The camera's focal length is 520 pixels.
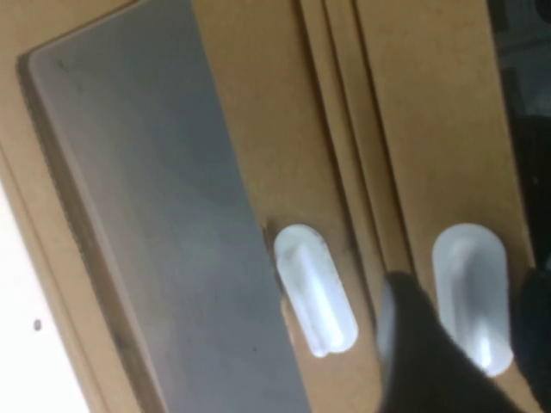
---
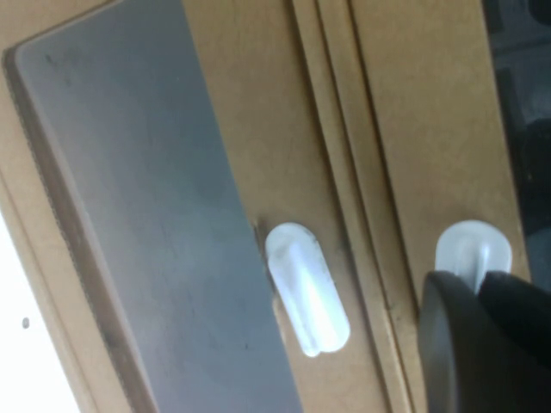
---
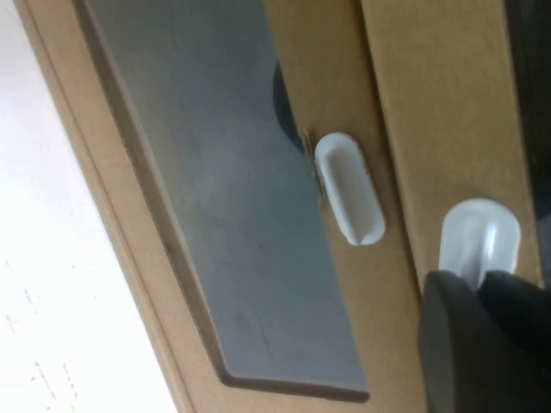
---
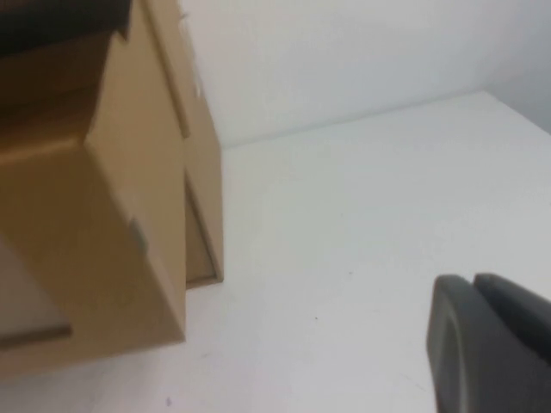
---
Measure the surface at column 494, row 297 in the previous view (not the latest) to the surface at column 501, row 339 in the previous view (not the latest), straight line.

18 mm.

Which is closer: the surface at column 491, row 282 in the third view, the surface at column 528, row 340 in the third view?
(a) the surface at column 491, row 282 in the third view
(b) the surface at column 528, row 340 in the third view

(b)

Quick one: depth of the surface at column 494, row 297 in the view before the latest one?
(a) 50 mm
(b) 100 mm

(b)

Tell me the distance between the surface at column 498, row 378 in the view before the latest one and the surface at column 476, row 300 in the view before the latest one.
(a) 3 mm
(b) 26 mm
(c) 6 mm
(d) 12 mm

(b)

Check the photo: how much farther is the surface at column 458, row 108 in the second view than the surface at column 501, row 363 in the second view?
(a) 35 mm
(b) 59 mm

(a)

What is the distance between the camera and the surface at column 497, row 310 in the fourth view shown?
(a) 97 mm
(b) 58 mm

(a)

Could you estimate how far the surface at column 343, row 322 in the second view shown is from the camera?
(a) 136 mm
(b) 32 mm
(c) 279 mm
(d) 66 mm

(a)

